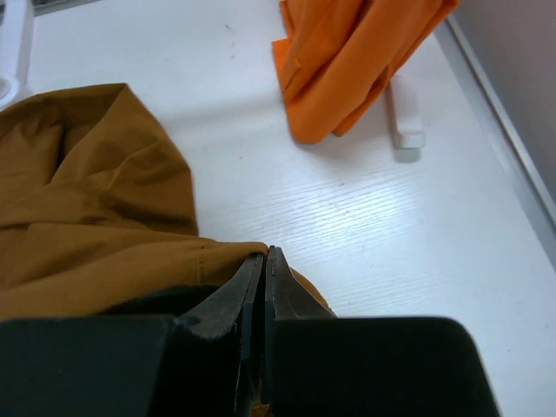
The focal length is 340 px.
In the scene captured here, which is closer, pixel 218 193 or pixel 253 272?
pixel 253 272

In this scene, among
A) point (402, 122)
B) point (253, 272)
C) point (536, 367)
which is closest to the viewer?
point (253, 272)

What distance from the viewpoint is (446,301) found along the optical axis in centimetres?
33.7

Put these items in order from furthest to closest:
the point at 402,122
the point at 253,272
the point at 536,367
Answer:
the point at 402,122 → the point at 536,367 → the point at 253,272

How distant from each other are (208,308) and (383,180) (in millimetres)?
334

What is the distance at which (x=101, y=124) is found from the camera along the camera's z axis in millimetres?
368

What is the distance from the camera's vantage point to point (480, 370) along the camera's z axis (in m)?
0.03

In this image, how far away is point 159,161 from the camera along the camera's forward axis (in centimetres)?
37.0

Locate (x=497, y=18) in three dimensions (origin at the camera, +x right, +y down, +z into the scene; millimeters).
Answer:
(269, -238, 419)

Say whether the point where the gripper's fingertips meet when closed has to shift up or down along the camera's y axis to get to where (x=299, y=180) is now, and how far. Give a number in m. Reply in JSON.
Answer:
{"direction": "up", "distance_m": 0.054}

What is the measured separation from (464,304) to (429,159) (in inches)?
6.30

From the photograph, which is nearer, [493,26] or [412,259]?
[412,259]

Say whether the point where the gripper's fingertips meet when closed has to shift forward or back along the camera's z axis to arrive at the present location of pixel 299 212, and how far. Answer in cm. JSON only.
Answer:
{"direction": "forward", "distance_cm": 22.9}

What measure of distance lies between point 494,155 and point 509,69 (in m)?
0.12

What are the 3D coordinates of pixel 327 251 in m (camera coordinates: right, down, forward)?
(0.051, 0.042, 0.362)

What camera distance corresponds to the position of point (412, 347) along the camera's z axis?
0.03m

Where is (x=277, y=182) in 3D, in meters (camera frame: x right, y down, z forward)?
(-0.003, -0.032, 0.392)

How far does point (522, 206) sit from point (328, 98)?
0.787 ft

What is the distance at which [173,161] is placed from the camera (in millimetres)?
378

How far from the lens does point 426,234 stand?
1.182 ft

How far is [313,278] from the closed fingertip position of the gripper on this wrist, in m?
0.21

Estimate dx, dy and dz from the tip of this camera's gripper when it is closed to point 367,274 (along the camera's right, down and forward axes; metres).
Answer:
(0.095, 0.046, 0.202)

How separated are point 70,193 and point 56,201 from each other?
0.01 metres

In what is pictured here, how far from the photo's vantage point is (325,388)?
3.0 cm

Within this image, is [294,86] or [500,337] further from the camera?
[294,86]

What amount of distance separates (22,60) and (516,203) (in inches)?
25.66

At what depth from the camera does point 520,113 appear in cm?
41.8
